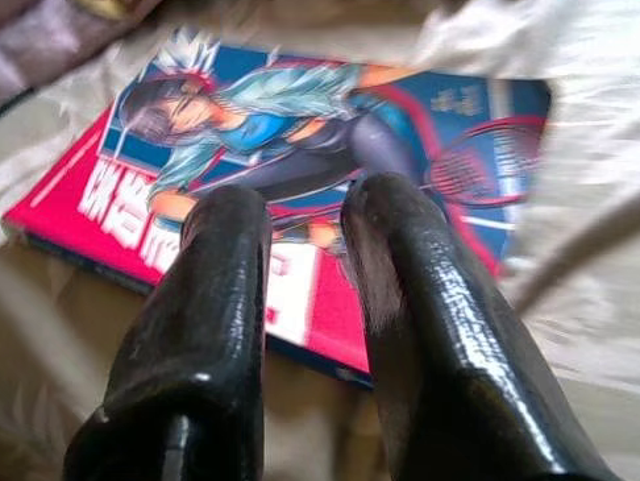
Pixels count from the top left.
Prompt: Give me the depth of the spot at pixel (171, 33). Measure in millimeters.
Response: Roughly 323 millimetres.

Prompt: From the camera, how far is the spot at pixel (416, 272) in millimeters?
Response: Roughly 66 millimetres.

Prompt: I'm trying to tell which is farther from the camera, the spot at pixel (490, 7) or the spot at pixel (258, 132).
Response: The spot at pixel (490, 7).

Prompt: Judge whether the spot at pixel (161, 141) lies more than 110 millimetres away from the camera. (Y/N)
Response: Y.

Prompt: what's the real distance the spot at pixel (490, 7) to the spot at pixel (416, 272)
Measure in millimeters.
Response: Roughly 279 millimetres.

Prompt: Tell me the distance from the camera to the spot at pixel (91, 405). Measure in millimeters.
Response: Roughly 203 millimetres.

